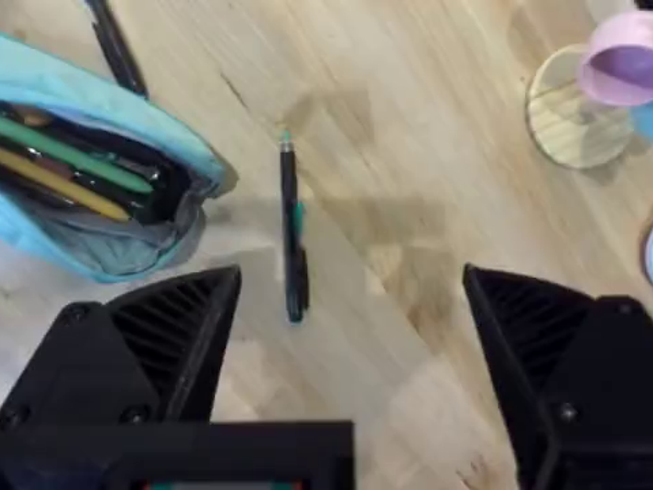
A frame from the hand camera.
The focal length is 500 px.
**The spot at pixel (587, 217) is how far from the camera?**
Approximately 415 mm.

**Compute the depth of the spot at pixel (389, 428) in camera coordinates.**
Approximately 404 mm.

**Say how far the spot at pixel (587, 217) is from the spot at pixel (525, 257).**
Approximately 66 mm.

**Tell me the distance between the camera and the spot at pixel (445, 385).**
Approximately 409 mm.

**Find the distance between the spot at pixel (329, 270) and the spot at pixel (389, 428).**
Approximately 140 mm.

